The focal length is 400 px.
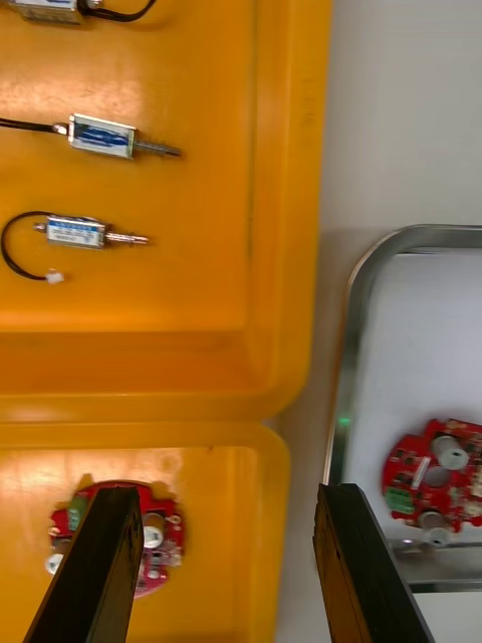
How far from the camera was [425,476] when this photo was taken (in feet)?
0.90

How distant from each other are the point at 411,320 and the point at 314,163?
0.444 feet

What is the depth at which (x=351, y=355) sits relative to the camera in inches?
8.70

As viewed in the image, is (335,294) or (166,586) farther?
(166,586)

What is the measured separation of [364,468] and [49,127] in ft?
0.94

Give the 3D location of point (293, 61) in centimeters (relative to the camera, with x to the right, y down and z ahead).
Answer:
(2.2, -9.0, 14.1)

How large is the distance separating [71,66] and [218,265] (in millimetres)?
124

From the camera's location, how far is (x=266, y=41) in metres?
0.19

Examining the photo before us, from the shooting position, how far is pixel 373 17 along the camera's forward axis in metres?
0.20

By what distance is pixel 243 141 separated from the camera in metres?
0.21

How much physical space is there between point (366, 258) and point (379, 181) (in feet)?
0.17

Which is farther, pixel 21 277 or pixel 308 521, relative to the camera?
pixel 308 521

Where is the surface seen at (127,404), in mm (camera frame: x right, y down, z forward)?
(-48, 42, 180)

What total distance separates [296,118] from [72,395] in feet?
0.49

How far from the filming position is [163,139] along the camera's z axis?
0.677 feet

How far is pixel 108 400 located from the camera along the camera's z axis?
0.18m

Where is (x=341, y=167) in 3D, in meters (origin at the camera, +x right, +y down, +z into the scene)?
(0.061, -0.080, 0.217)

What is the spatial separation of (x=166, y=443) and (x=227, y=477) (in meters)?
0.10

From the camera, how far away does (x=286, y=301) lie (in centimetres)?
16.8

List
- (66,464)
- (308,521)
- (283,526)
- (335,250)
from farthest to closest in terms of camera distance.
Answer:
(308,521) → (66,464) → (335,250) → (283,526)

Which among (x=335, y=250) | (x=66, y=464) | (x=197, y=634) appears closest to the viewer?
(x=335, y=250)

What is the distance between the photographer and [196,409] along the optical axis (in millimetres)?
182
